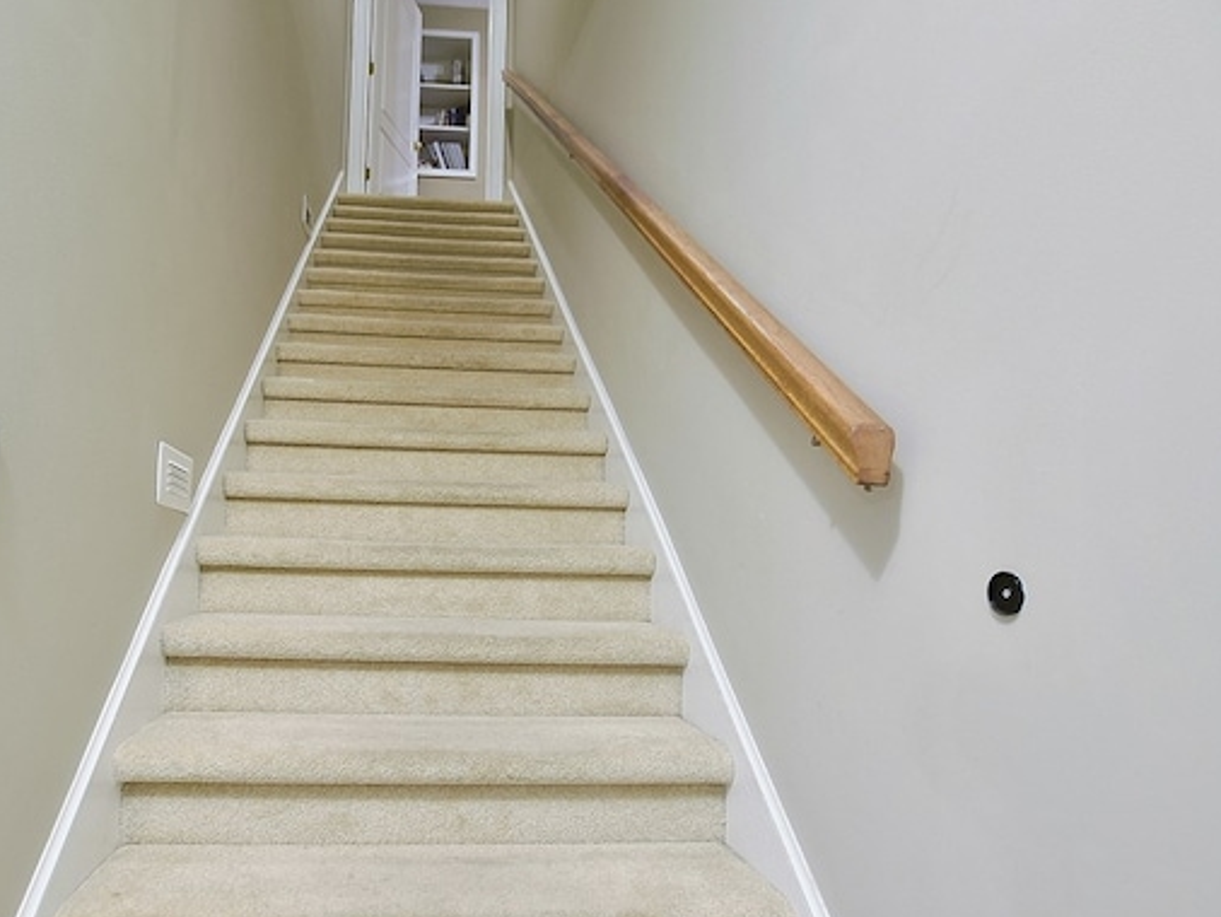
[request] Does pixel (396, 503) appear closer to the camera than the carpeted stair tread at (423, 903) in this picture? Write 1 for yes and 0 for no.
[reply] 0
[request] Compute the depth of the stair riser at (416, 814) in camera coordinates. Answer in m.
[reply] 1.42
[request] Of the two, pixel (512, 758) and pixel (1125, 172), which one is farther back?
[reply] pixel (512, 758)
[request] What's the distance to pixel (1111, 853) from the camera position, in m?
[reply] 0.85
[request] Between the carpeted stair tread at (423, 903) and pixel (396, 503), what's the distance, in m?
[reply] 0.95
